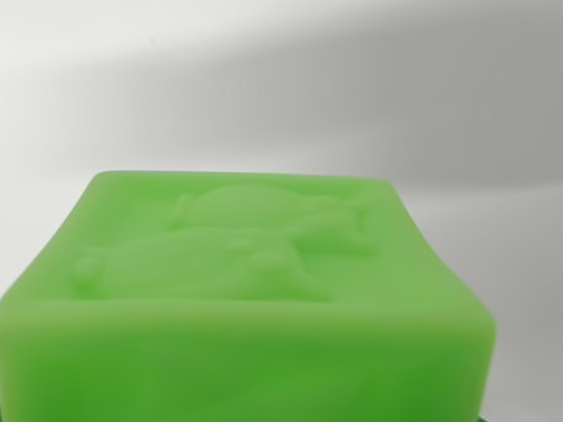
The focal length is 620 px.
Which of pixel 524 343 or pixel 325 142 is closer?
pixel 325 142

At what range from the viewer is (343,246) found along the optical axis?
0.090m

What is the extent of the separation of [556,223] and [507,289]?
0.031 meters

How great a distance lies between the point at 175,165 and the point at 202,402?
0.158 metres

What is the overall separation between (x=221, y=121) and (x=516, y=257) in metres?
0.122

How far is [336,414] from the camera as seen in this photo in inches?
3.06

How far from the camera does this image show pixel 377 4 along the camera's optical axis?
210mm

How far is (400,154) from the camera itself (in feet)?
0.746

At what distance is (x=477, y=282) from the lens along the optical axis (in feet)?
0.805

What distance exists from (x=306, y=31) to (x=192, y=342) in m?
0.160

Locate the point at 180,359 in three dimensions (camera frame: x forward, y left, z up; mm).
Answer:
(72, 12, -17)

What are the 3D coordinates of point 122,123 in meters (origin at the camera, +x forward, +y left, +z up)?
(0.219, 0.057, 0.031)

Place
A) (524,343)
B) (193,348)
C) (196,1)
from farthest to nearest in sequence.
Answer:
1. (524,343)
2. (196,1)
3. (193,348)

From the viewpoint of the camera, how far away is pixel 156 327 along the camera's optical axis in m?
0.071

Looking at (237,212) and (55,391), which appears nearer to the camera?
(55,391)

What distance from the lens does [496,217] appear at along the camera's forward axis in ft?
0.777

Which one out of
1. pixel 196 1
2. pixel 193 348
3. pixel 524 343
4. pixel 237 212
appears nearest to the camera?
pixel 193 348

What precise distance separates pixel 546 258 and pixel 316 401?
19.2 centimetres

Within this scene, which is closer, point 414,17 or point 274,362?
point 274,362

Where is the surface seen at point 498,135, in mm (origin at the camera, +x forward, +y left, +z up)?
(227, -77, 27)

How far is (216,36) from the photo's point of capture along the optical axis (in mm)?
211

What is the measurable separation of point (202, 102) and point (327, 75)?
4.5cm

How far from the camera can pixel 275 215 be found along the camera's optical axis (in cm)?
9.5
